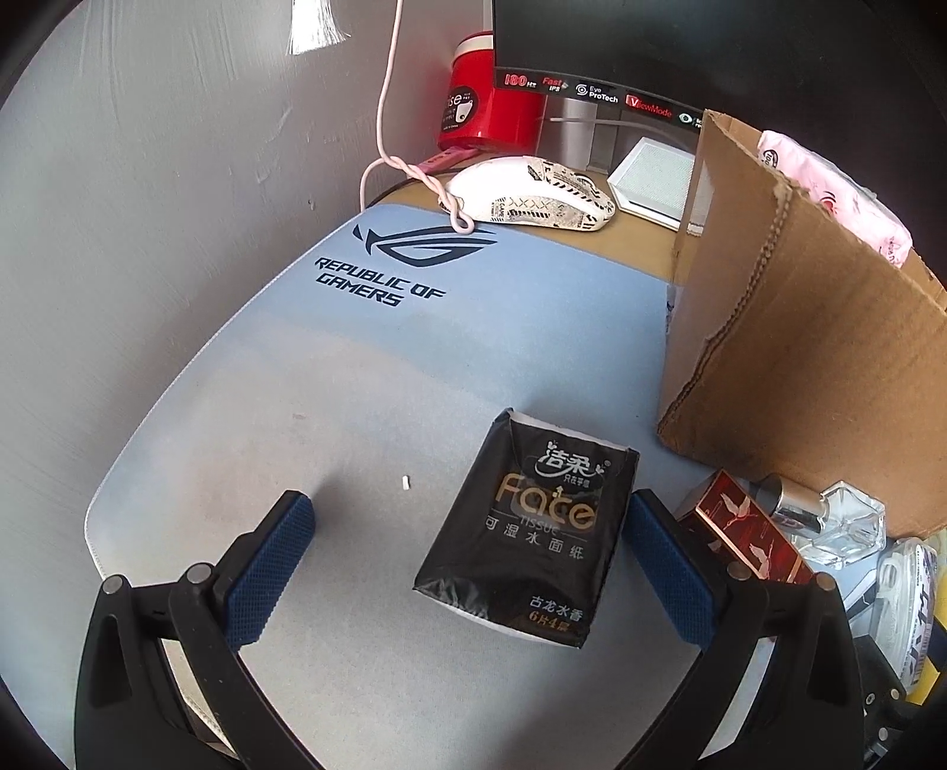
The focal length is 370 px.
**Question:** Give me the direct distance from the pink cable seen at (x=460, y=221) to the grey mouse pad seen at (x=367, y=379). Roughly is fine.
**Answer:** about 5 inches

